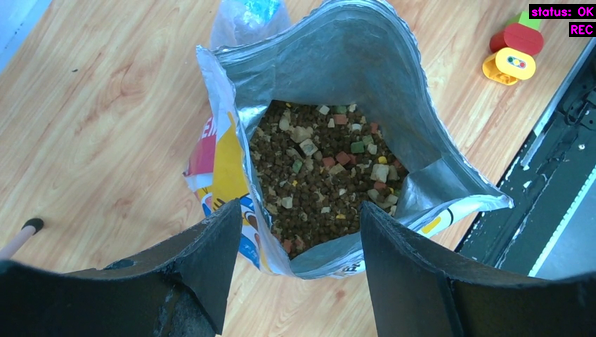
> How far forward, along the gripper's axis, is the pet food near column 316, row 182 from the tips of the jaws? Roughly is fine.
13 cm
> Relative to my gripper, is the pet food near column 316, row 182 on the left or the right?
right
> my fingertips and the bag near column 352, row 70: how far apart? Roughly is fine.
18 cm
